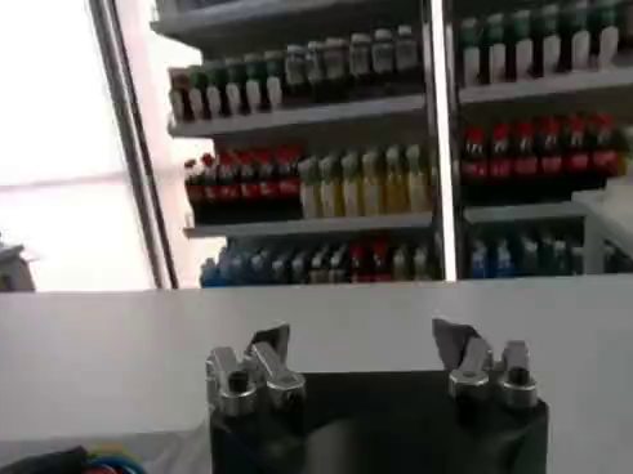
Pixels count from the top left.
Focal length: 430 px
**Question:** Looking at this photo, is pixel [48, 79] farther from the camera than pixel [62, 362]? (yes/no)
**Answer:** yes

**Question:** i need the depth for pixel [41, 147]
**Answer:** 8.2 feet

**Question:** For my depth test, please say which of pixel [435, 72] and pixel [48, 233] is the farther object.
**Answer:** pixel [48, 233]

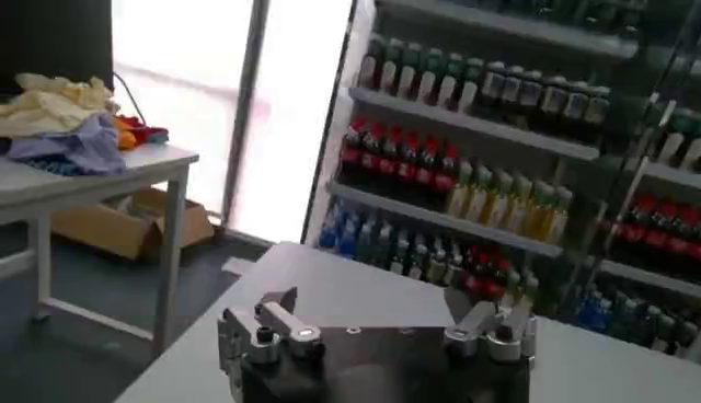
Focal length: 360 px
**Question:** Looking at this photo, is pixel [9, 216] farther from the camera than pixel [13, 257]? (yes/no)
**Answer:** no

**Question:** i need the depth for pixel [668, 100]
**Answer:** 3.4 feet

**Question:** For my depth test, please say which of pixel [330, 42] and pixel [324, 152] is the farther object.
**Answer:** pixel [330, 42]

